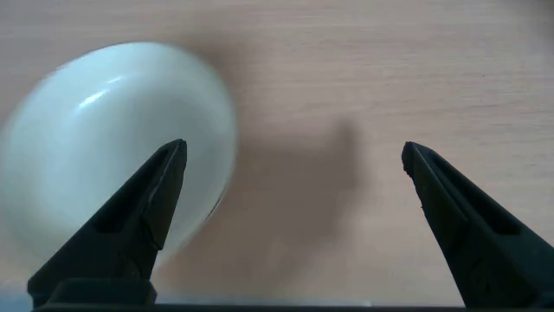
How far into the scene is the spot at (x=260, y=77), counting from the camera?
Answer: Depth: 196 mm.
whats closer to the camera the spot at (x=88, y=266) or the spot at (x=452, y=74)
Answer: Closer: the spot at (x=88, y=266)
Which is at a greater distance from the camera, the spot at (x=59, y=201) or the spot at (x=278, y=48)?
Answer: The spot at (x=278, y=48) is the more distant one.
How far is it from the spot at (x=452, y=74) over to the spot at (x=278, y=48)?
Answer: I'd say 120 mm.
